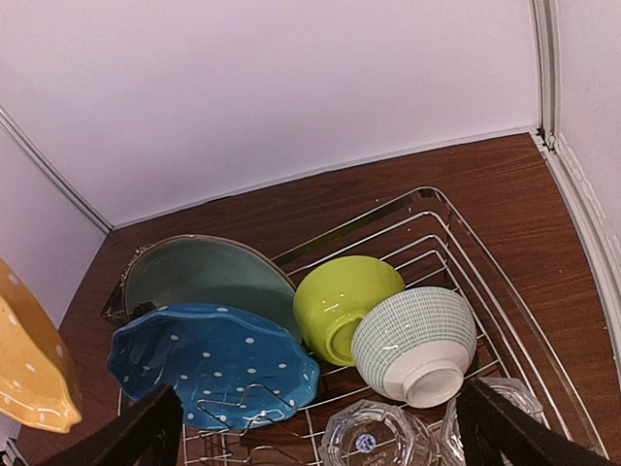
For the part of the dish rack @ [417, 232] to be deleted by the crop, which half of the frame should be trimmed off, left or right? right
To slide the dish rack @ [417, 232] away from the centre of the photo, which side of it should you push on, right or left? left
